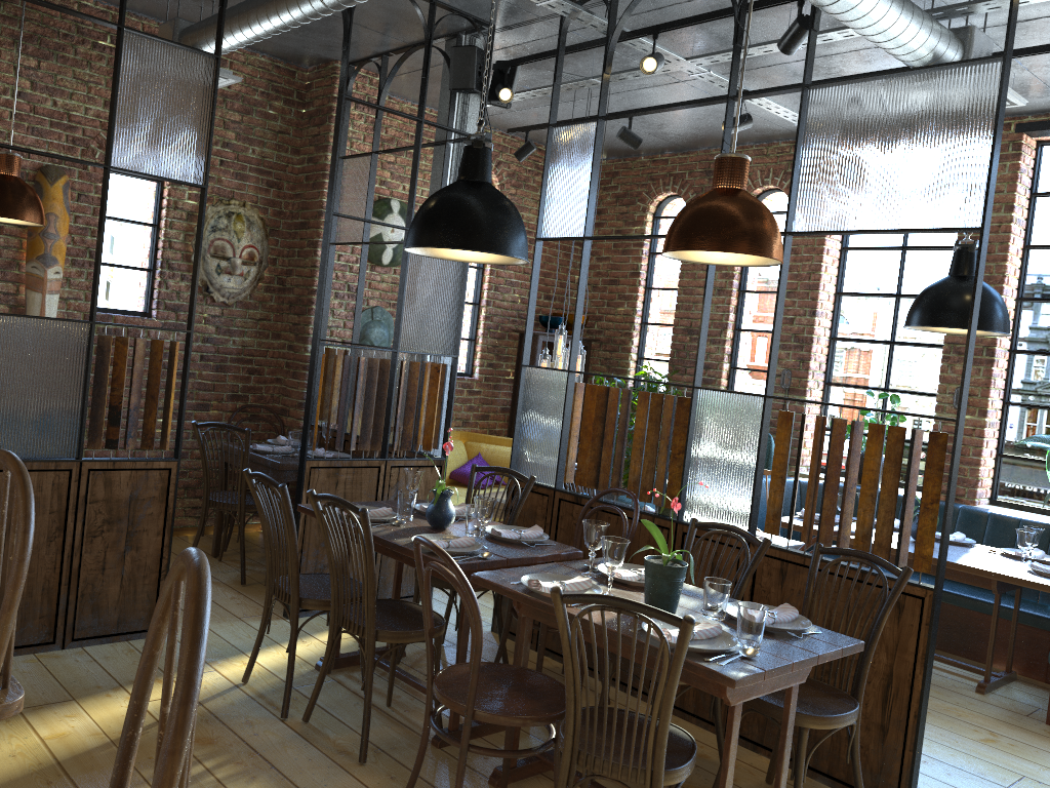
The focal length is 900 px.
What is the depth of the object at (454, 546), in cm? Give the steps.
Endpoints: (421, 537), (483, 542)
Real span ~ 23.2 cm
Span in pixels = sqrt((483 - 421)**2 + (542 - 537)**2) = 62 px
Depth = focal length * real span / span in pixels = 900 * 23.2 / 62 = 336.8 cm
